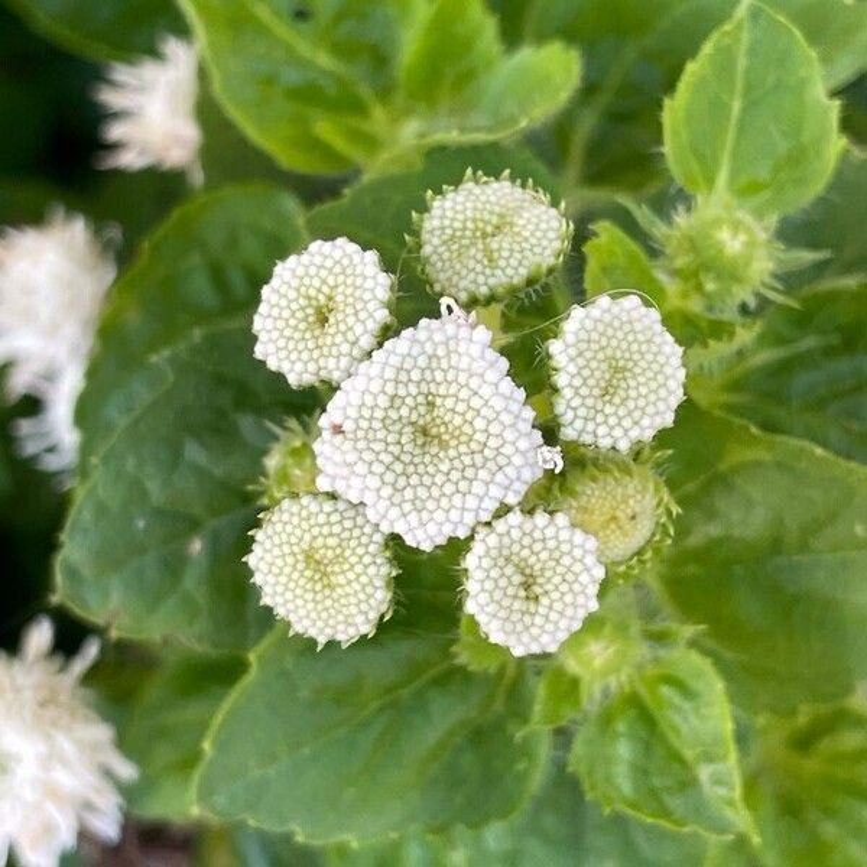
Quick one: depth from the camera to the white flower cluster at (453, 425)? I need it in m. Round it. about 0.07 m
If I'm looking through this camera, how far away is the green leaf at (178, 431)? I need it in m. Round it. about 0.08 m
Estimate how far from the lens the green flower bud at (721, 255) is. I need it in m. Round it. about 0.08 m
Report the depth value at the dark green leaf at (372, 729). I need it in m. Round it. about 0.08 m
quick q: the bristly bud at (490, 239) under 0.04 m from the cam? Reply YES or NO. NO
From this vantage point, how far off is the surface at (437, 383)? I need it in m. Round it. about 0.07 m
